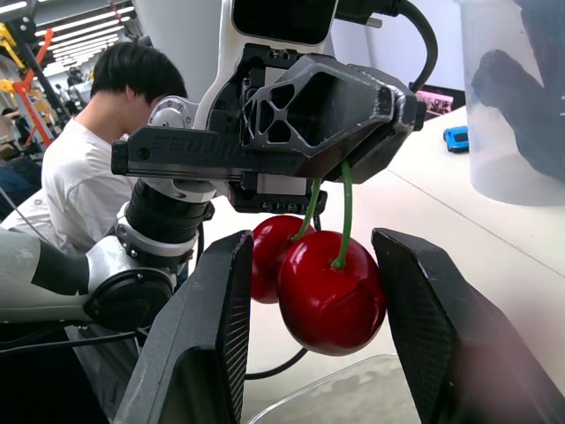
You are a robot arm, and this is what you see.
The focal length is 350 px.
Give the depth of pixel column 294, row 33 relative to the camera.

Approximately 141 mm.

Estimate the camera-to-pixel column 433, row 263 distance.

Somewhere near 69 mm.

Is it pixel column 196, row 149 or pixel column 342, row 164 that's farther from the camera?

Pixel column 196, row 149 is farther.

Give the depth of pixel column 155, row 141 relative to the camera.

The depth is 116 mm.

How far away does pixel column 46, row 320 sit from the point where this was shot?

Roughly 261 mm from the viewpoint.

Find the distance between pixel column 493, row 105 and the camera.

416 mm or so.

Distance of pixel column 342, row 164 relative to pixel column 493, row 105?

It comes to 432 mm.

